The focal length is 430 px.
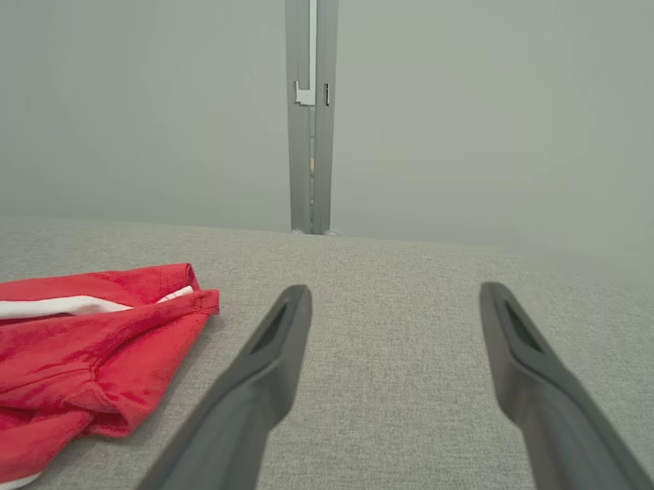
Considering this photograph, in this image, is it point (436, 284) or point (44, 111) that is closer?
point (436, 284)

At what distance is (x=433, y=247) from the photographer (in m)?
0.492

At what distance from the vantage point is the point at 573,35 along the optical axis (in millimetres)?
643

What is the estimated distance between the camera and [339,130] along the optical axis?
2.462ft

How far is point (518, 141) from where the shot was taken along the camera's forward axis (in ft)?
2.374

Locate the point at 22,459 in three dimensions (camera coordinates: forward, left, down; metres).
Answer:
(0.213, 0.146, 0.104)

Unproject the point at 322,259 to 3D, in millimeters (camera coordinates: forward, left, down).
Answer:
(441, 4, 15)

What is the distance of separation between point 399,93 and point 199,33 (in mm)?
328

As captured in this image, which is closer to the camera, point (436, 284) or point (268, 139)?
point (436, 284)

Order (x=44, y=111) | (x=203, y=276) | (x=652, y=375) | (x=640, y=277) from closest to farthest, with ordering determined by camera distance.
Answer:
(x=652, y=375) < (x=203, y=276) < (x=640, y=277) < (x=44, y=111)

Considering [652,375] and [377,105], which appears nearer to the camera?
[652,375]

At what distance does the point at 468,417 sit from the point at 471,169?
0.580m

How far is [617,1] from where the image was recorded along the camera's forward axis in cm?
61.6

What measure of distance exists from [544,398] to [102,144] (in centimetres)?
86.4

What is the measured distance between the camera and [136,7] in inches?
27.15

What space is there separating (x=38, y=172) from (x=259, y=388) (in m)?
0.914

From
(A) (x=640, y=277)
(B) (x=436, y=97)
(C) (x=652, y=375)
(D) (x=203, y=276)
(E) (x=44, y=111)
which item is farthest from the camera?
(E) (x=44, y=111)

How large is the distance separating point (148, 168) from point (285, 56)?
0.318 metres

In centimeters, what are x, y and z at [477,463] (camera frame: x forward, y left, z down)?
(23.2, -8.6, 12.7)

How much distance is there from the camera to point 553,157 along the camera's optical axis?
0.729 metres

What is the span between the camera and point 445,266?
446 mm

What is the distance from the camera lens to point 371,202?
2.636ft

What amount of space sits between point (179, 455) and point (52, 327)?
0.245 m
